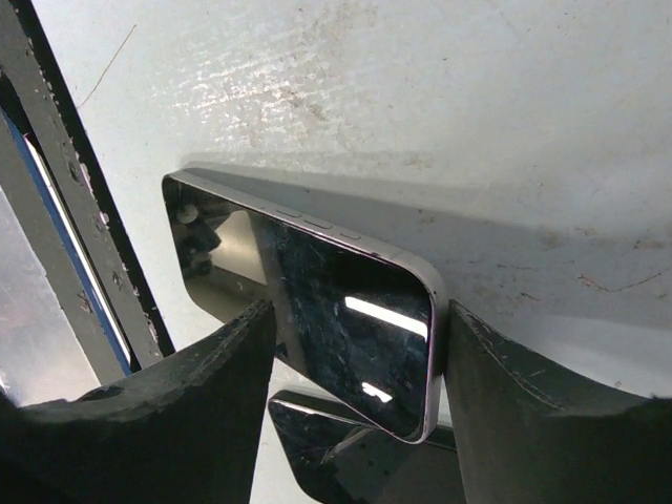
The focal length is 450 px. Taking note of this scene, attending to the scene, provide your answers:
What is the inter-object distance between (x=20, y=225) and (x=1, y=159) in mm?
55

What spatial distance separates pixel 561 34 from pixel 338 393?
135 mm

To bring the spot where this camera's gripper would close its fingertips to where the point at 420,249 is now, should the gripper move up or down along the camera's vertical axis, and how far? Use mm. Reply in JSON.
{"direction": "up", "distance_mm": 19}

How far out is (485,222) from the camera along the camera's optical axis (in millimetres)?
133

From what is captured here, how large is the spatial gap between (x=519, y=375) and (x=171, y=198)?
17.1 cm

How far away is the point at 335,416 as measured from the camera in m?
0.209

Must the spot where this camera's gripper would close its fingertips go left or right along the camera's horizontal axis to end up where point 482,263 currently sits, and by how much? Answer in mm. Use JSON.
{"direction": "right", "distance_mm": 40}

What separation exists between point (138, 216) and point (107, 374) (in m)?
0.185

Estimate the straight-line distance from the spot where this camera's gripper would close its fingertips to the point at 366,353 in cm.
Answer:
1.7

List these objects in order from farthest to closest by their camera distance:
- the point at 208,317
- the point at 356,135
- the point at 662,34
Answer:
the point at 208,317 → the point at 356,135 → the point at 662,34

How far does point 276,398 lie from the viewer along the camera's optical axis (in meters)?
0.234

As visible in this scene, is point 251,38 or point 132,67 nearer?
point 251,38

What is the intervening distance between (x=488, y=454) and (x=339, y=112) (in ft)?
0.351

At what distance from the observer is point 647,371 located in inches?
4.83

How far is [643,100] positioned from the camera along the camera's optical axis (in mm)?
98

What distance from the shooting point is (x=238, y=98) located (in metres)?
0.169

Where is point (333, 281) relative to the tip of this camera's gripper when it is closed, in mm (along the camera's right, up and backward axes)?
(-7, 8, -1)

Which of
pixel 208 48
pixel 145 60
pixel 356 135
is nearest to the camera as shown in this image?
pixel 356 135

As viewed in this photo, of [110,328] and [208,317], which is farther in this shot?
[110,328]

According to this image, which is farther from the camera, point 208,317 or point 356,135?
point 208,317

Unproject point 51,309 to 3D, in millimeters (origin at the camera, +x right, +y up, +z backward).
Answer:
(-234, -47, -382)

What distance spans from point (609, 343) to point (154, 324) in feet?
0.841

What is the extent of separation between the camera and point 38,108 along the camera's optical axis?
0.257m

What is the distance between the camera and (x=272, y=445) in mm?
274

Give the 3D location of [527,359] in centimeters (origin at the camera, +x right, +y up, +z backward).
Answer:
(3.9, -2.2, -8.9)

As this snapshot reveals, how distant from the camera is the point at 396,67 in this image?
12.9 cm

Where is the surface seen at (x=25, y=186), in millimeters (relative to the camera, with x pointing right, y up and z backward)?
(-202, 43, -301)
